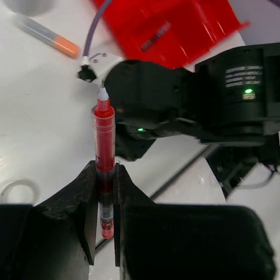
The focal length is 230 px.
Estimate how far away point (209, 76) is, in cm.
22.2
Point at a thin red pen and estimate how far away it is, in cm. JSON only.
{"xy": [103, 134], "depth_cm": 10.5}
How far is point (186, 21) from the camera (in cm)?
49.5
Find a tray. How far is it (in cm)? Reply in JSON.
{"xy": [174, 30], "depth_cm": 52.8}
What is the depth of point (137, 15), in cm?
41.2
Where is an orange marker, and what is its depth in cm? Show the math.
Position in the image: (47, 36)
Opposite edges: (14, 17), (78, 54)
Span in the image = √((78 - 14)² + (54 - 17)²) = 74 px
Actual span ≈ 12.2 cm
Depth = focal length × actual span / span in the image = 230 × 12.2 / 74 = 37.9 cm
